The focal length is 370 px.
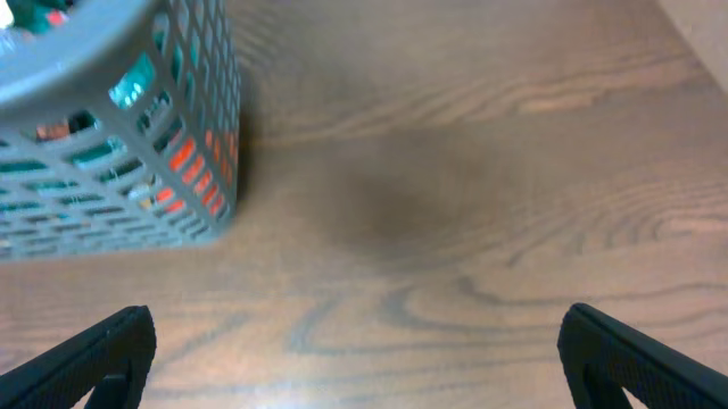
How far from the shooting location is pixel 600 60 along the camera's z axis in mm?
485

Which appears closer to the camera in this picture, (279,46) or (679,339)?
(679,339)

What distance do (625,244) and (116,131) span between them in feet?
1.477

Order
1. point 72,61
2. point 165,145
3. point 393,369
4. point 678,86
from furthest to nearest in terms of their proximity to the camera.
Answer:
point 678,86
point 393,369
point 165,145
point 72,61

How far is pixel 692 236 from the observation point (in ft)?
1.267

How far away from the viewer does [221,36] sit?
316mm

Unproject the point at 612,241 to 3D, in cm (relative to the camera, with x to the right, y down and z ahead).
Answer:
(26.4, 4.0, 38.3)

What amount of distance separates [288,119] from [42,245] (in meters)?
0.263

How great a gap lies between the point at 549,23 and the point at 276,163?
1.396 ft

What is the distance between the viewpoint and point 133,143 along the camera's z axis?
184mm

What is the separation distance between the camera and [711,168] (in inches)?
16.55

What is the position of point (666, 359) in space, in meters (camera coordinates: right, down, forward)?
(0.054, 0.028, 0.064)

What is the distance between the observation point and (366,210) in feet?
1.294

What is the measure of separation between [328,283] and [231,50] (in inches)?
9.80

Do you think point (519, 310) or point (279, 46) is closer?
point (519, 310)

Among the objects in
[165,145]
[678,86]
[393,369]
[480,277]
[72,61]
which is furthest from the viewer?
[678,86]

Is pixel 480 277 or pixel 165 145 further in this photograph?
pixel 480 277

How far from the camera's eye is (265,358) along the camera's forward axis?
0.334m

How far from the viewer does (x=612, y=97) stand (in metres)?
0.460

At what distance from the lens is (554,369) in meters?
0.333

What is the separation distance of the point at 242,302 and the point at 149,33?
0.257 metres

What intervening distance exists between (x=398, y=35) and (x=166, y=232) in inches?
15.11

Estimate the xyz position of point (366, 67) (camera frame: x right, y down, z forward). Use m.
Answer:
(0.008, -0.174, 0.475)
